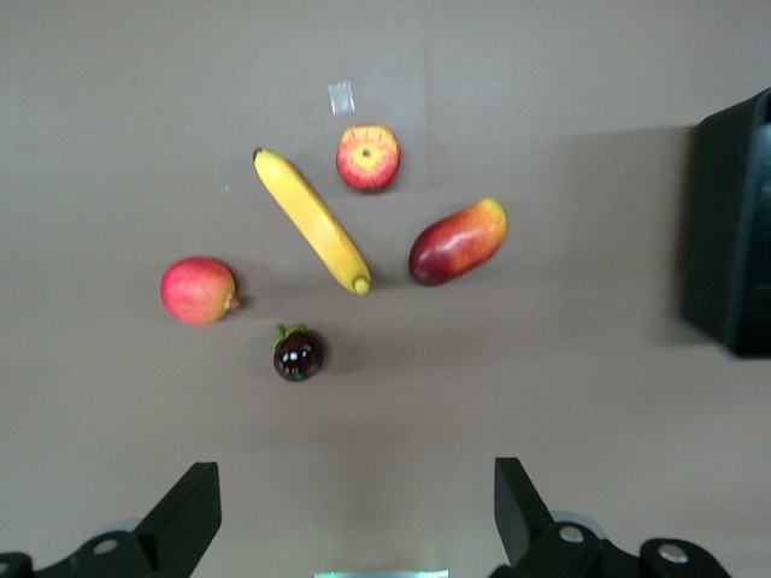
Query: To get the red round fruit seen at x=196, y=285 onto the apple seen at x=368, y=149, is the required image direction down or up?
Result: up
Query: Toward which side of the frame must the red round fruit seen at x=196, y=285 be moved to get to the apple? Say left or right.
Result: right
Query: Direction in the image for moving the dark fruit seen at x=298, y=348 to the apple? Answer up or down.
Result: up
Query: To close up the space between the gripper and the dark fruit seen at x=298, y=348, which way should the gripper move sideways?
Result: left
